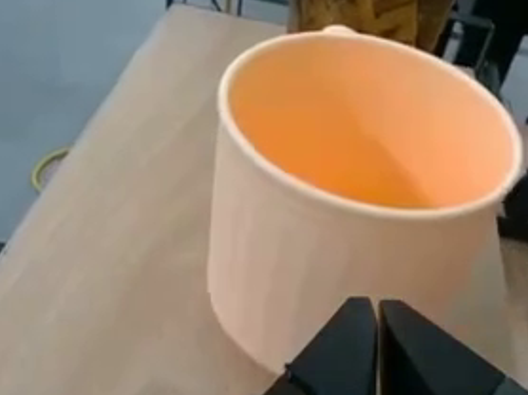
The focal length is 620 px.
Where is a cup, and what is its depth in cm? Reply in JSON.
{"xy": [367, 154], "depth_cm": 21.2}
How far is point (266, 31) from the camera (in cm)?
38.2
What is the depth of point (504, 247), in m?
0.498
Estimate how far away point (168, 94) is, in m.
0.313
